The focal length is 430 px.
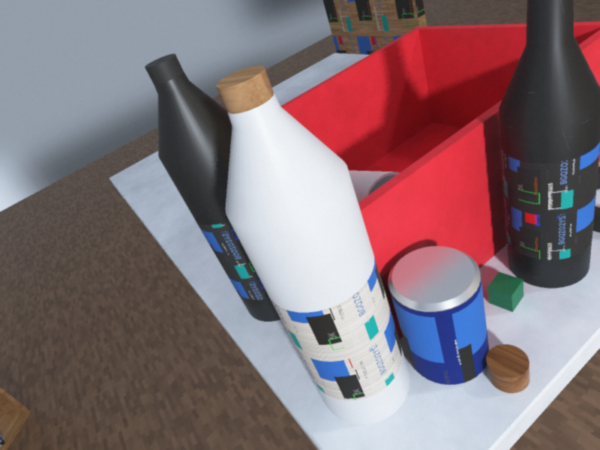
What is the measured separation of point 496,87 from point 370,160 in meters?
0.217

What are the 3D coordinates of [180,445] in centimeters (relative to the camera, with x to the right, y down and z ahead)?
(-41.4, 76.4, 148.1)

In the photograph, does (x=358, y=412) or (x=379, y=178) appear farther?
(x=379, y=178)

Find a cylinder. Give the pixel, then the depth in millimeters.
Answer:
(508, 368), 360 millimeters

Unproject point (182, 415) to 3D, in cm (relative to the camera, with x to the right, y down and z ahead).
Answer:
(-43.3, 70.2, 157.9)

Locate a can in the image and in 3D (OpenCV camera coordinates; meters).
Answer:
(441, 313), at (0.109, 0.068, 0.329)

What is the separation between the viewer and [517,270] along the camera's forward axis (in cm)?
45.1

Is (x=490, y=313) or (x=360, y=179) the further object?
(x=360, y=179)

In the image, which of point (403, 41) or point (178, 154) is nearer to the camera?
point (178, 154)

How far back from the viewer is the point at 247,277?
1.580 feet

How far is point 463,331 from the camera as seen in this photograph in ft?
1.127

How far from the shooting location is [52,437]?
1.694 metres

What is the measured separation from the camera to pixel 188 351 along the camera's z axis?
1.827m

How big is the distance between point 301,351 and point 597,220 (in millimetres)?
357

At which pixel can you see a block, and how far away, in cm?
(505, 291), 42.0 cm

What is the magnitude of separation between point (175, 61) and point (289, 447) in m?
1.291

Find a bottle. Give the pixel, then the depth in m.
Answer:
(311,252), 0.269 m

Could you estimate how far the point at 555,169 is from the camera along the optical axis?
0.355 m

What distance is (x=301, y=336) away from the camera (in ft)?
1.066

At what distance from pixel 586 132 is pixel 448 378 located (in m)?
0.232

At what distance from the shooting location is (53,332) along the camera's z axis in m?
2.255
